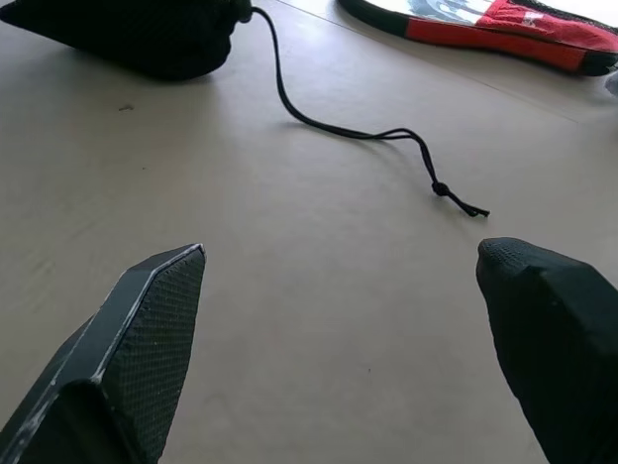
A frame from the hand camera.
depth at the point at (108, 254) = 16.0 cm
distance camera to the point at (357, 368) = 13.9 cm
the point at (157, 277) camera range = 7.2 cm
